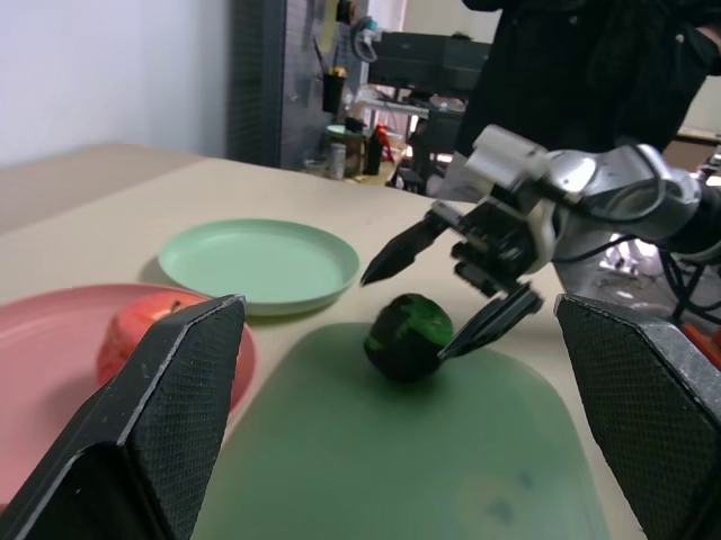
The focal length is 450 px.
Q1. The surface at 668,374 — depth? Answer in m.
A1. 0.065 m

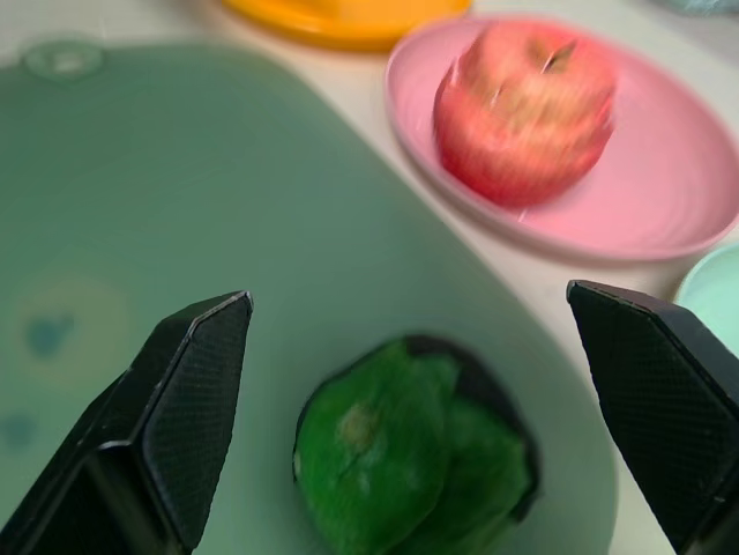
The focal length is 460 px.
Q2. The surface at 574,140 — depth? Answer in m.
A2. 0.196 m

